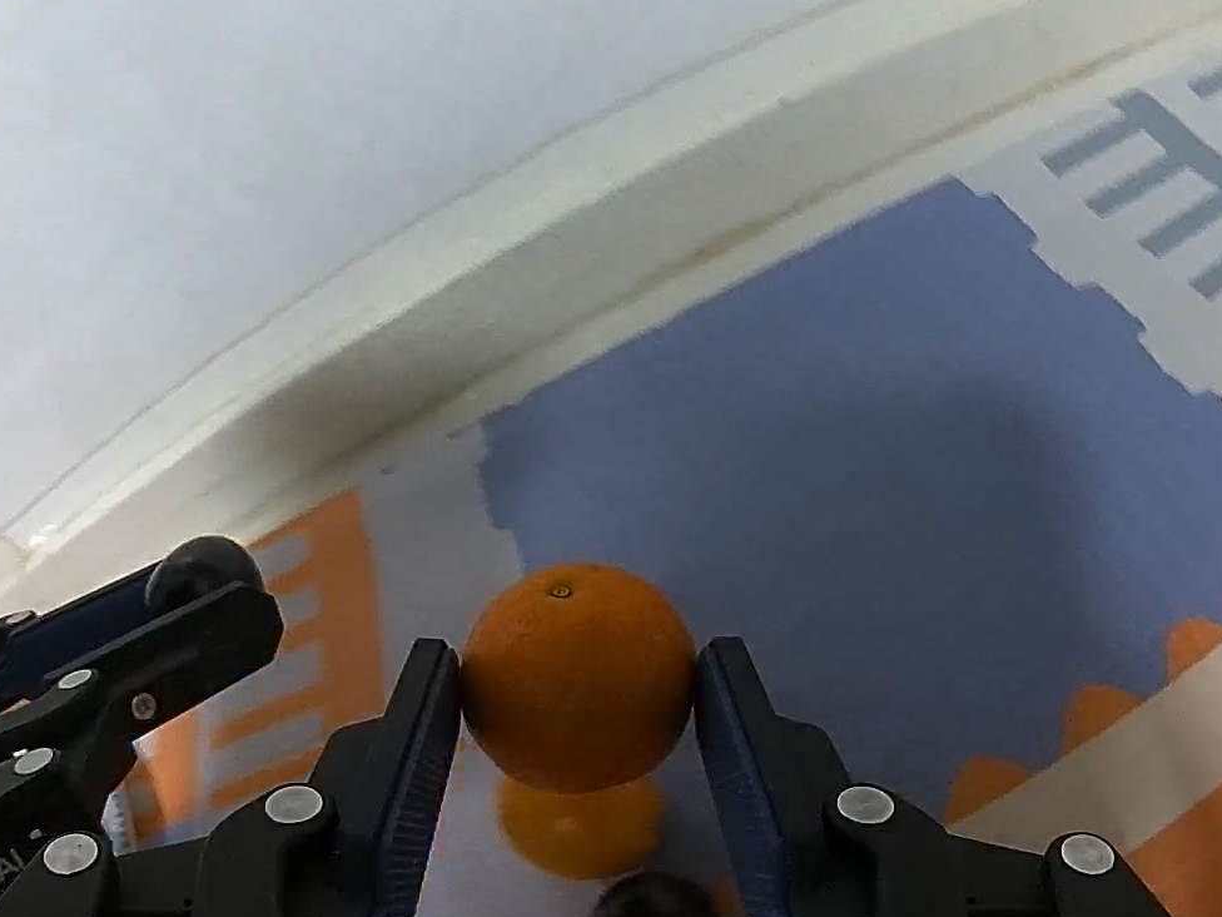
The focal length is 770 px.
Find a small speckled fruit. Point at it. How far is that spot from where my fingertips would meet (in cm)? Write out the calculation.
Where the fingertips would meet: pixel (583, 664), depth ≈ 12.9 cm
Small speckled fruit: pixel (575, 665), depth ≈ 11.3 cm
Ahead = object depth − fingertip depth = 11.3 − 12.9 = -1.6 cm
Right of the fingertips ≈ -0.1 cm
Down from the fingertips ≈ -0.4 cm
Straight-line distance = √(ahead² + right² + down²) = √((-1.6)² + (-0.1)² + (-0.4)²) = 1.7 cm
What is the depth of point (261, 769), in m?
0.215
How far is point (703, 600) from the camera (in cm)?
18.7
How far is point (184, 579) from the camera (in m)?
0.154
